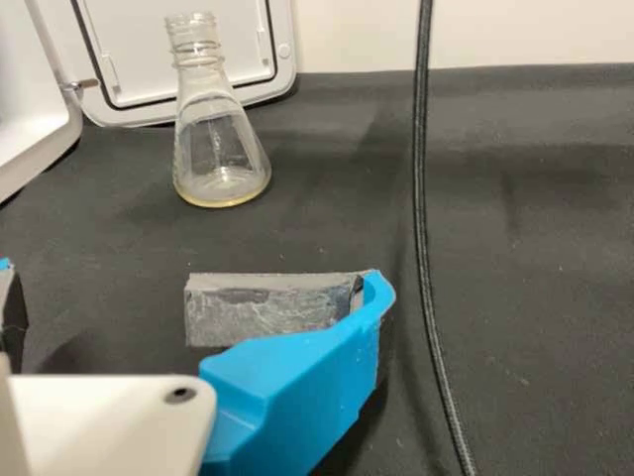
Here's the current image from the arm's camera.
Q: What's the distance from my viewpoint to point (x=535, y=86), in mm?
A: The depth is 539 mm.
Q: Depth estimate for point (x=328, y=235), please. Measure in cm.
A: Around 30.7 cm.
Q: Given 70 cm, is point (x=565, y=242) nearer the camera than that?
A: yes
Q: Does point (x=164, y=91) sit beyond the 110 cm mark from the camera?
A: no
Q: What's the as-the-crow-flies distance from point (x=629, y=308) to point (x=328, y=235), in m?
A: About 0.173 m apart.
